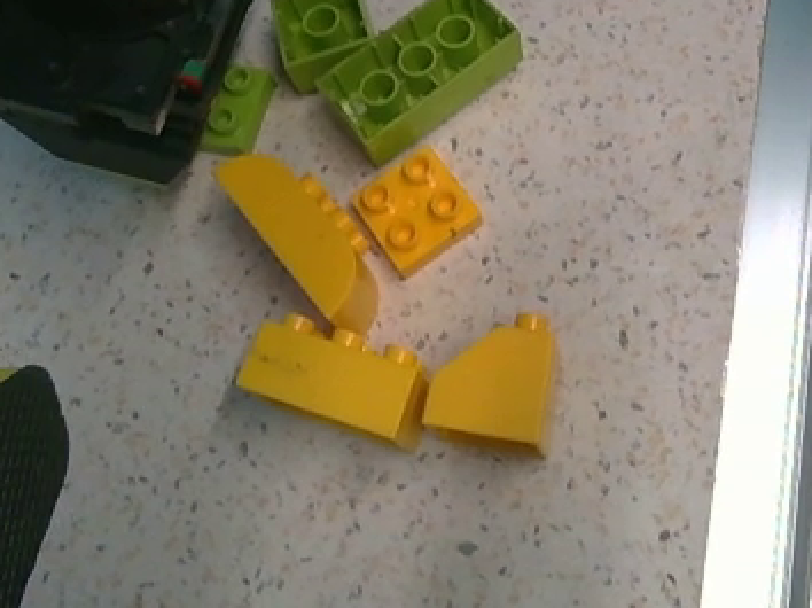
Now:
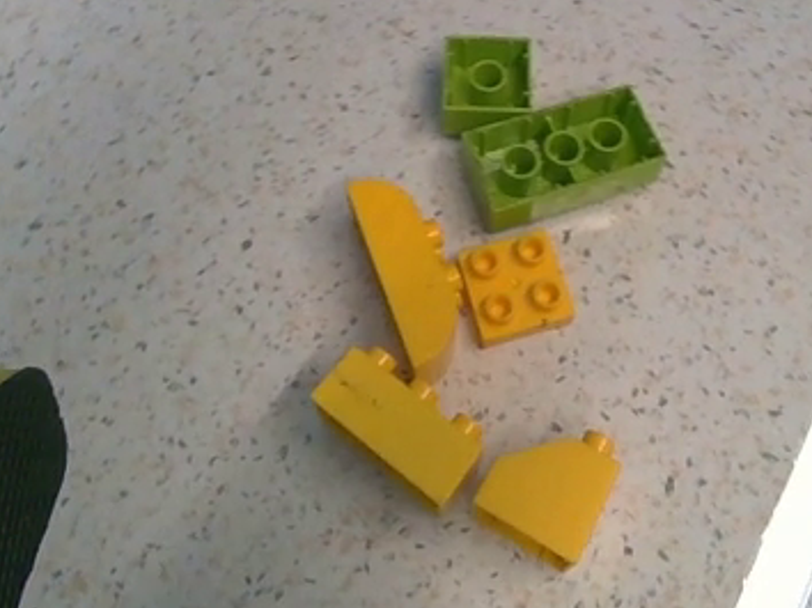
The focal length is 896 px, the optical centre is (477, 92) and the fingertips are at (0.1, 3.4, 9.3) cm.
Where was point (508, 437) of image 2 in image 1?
[451, 352]
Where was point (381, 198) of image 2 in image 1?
[250, 173]
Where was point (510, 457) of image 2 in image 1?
[445, 368]
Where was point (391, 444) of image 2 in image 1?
[329, 399]
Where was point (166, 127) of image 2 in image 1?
[36, 187]
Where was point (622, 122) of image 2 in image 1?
[468, 14]
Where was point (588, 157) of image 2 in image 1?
[444, 59]
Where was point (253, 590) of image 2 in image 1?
[254, 589]
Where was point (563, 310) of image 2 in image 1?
[466, 214]
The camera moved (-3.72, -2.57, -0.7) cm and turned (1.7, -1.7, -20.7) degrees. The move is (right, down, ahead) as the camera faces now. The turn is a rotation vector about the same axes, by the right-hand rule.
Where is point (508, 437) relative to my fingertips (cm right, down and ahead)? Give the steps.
Same point in image 1: (451, 352)
Lens distortion: small
Corrected for the turn = (451, 352) rotated by (-1.7, 1.7, 20.7) degrees = (381, 358)
Parallax in x = 381 − 508 = -127 px
Pixels from centre = 381 − 477 = -96 px
Depth = (focal length × move right − pixels from centre × move ahead) ÷ parallax = (896 × (-3.72) − (-96) × (-0.7)) ÷ (-127) = (-3333.12 − 67.2) ÷ (-127) = -3400.32 ÷ (-127) = 26.8 cm
Right of the camera = (x − centre x) × depth ÷ focal length = (508 − 477) × 26.8 ÷ 896 = 0.9 cm
Down from the camera = (y − centre y) × depth ÷ focal length = (437 − 92) × 26.8 ÷ 896 = 10.3 cm
From the fingertips = (right, down, depth) − fingertips = (0.9, 10.3, 26.8) − (0.1, 3.4, 9.3) = (0.8, 6.9, 17.5) cm
Would closing now pinch that exact spot? no
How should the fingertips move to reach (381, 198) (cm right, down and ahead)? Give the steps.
Same point in image 1: (250, 173)
Lens distortion: small
Corrected for the turn = (250, 173) rotated by (-1.7, 1.7, 20.7) degrees = (259, 118)
Parallax in x = 259 − 381 = -122 px
Pixels from centre = 259 − 477 = -218 px
Depth = (focal length × move right − pixels from centre × move ahead) ÷ parallax = (896 × (-3.72) − (-218) × (-0.7)) ÷ (-122) = (-3333.12 − 152.6) ÷ (-122) = -3485.72 ÷ (-122) = 28.6 cm
Right of the camera = (x − centre x) × depth ÷ focal length = (381 − 477) × 28.6 ÷ 896 = -3.1 cm
Down from the camera = (y − centre y) × depth ÷ focal length = (198 − 92) × 28.6 ÷ 896 = 3.4 cm
From the fingertips = (right, down, depth) − fingertips = (-3.1, 3.4, 28.6) − (0.1, 3.4, 9.3) = (-3.2, 0.0, 19.3) cm
Would closing now pinch that exact spot? no
